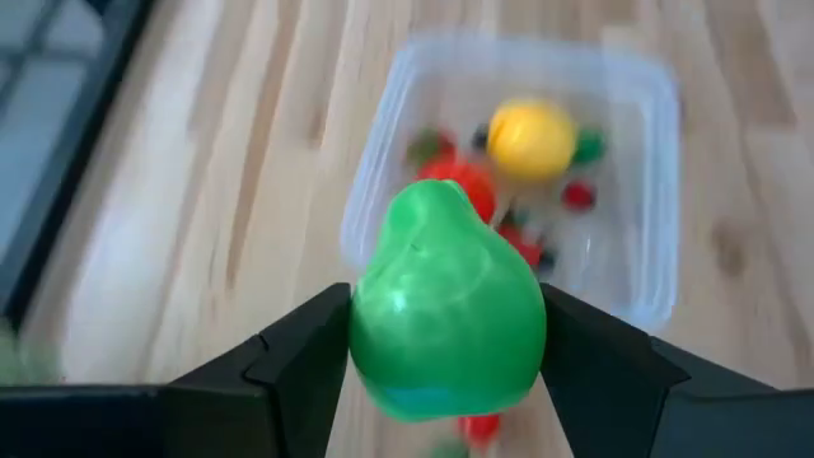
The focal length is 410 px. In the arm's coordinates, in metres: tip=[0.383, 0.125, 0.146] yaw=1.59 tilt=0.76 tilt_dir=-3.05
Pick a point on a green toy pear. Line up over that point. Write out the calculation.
Green toy pear: pixel (448, 316)
Where the gripper would land: (448, 304)
Offset right in the picture ≈ 0.000 m
Offset up in the picture ≈ -0.008 m
Picture right, in the arm's axes = (cos(yaw), sin(yaw)) = (cos(1.59), sin(1.59)) = (-0.019, 1.000)
Picture up, in the arm's axes = (-sin(yaw), cos(yaw)) = (-1.000, -0.019)
Move = offset right × picture right + offset up × picture up = 0.000 × (-0.019, 1.000) + (-0.008) × (-1.000, -0.019) = (0.008, 0.000) m
New position = tip + move = (0.383, 0.125) + (0.008, 0.000) = (0.391, 0.125) m
Length of the move = √(0.008² + 0.000²) = 0.008 m
Lined up already (within 0.02 m)? 0.008 < 0.02, so yes
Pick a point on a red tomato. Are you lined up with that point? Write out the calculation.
Red tomato: pixel (478, 428)
Where the gripper would land: (448, 304)
Offset right in the picture ≈ 0.017 m
Offset up in the picture ≈ -0.034 m
Picture right, in the arm's axes = (cos(yaw), sin(yaw)) = (cos(1.59), sin(1.59)) = (-0.019, 1.000)
Picture up, in the arm's axes = (-sin(yaw), cos(yaw)) = (-1.000, -0.019)
Move = offset right × picture right + offset up × picture up = 0.017 × (-0.019, 1.000) + (-0.034) × (-1.000, -0.019) = (0.034, 0.018) m
New position = tip + move = (0.383, 0.125) + (0.034, 0.018) = (0.417, 0.143) m
Length of the move = √(0.034² + 0.018²) = 0.038 m
Lined up (within 0.02 m)? 0.038 ≥ 0.02, so no
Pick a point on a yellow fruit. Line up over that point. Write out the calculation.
Yellow fruit: pixel (532, 129)
Where the gripper would land: (448, 304)
Offset right in the picture ≈ 0.059 m
Offset up in the picture ≈ 0.136 m
Picture right, in the arm's axes = (cos(yaw), sin(yaw)) = (cos(1.59), sin(1.59)) = (-0.019, 1.000)
Picture up, in the arm's axes = (-sin(yaw), cos(yaw)) = (-1.000, -0.019)
Move = offset right × picture right + offset up × picture up = 0.059 × (-0.019, 1.000) + 0.136 × (-1.000, -0.019) = (-0.137, 0.056) m
New position = tip + move = (0.383, 0.125) + (-0.137, 0.056) = (0.246, 0.181) m
Length of the move = √((-0.137)² + 0.056²) = 0.148 m
Lined up already (within 0.02 m)? 0.148 ≥ 0.02, so no
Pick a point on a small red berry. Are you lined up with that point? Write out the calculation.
Small red berry: pixel (578, 197)
Where the gripper would land: (448, 304)
Offset right in the picture ≈ 0.096 m
Offset up in the picture ≈ 0.111 m
Picture right, in the arm's axes = (cos(yaw), sin(yaw)) = (cos(1.59), sin(1.59)) = (-0.019, 1.000)
Picture up, in the arm's axes = (-sin(yaw), cos(yaw)) = (-1.000, -0.019)
Move = offset right × picture right + offset up × picture up = 0.096 × (-0.019, 1.000) + 0.111 × (-1.000, -0.019) = (-0.113, 0.094) m
New position = tip + move = (0.383, 0.125) + (-0.113, 0.094) = (0.270, 0.219) m
Length of the move = √((-0.113)² + 0.094²) = 0.147 m
Lined up (within 0.02 m)? 0.147 ≥ 0.02, so no
